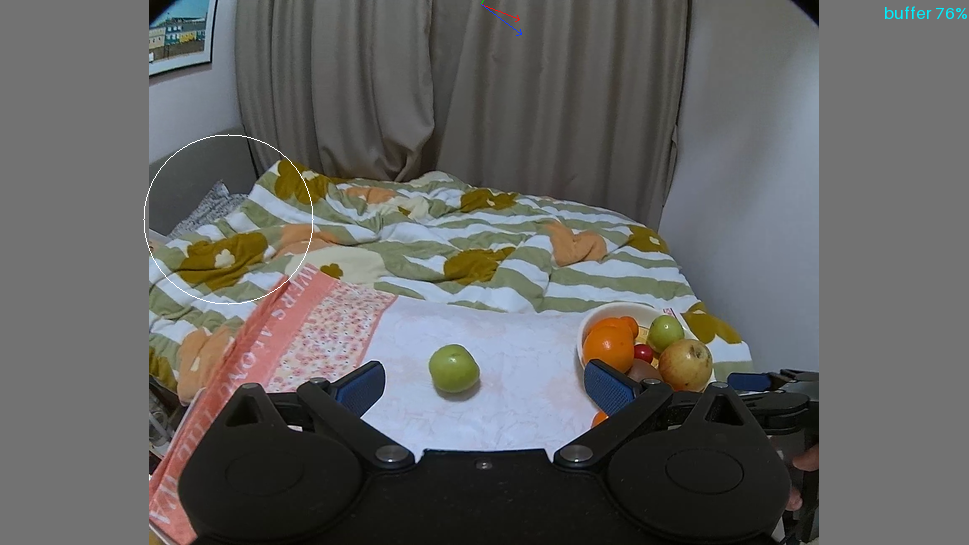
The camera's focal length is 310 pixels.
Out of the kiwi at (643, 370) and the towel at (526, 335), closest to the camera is the kiwi.
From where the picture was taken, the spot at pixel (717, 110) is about 772 mm away.
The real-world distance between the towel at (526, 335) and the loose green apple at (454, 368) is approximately 133 mm.
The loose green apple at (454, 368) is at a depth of 308 mm.
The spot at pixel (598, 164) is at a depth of 1322 mm.
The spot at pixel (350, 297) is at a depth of 452 mm.
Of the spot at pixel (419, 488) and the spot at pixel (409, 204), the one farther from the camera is the spot at pixel (409, 204).
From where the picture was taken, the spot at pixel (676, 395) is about 87 mm away.
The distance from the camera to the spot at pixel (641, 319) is 421 mm.
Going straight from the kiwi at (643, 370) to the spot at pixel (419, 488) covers 325 mm.
